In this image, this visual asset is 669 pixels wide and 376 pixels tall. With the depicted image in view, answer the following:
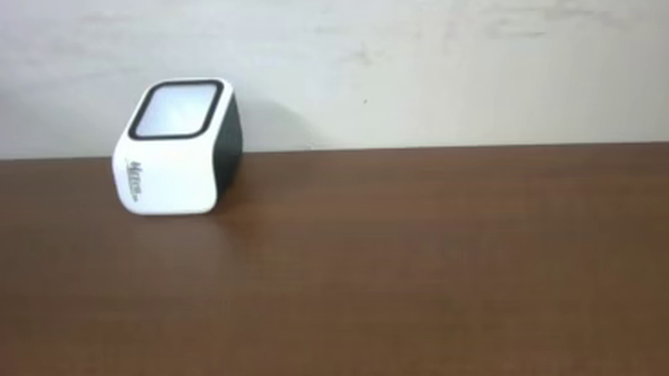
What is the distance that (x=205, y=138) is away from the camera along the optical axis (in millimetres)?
530

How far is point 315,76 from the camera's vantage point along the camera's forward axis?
61.7cm

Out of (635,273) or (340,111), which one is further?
(340,111)

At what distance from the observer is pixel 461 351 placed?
0.343m

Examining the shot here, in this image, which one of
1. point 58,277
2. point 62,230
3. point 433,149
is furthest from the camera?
point 433,149

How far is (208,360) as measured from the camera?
0.366m

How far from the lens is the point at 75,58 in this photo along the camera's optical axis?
654mm

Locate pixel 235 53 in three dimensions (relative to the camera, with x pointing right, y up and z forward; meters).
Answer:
(-0.097, 0.136, 0.621)

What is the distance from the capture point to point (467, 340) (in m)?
0.350

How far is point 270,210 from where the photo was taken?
0.537 meters

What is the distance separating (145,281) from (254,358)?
5.31 inches

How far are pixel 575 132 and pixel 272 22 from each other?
0.331 m

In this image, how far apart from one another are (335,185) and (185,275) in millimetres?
173

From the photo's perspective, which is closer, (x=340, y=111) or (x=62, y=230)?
(x=62, y=230)

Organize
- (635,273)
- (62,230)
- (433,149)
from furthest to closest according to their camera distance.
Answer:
1. (433,149)
2. (62,230)
3. (635,273)

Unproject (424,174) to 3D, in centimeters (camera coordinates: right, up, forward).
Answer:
(8.9, 1.3, 56.9)

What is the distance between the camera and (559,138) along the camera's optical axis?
60.2cm

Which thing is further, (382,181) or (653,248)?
(382,181)

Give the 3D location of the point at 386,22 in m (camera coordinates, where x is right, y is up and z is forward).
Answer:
(0.052, 0.161, 0.578)

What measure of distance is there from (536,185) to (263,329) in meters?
0.286

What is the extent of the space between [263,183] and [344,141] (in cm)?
10.8

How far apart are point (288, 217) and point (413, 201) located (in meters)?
0.110

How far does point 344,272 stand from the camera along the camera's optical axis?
0.435m
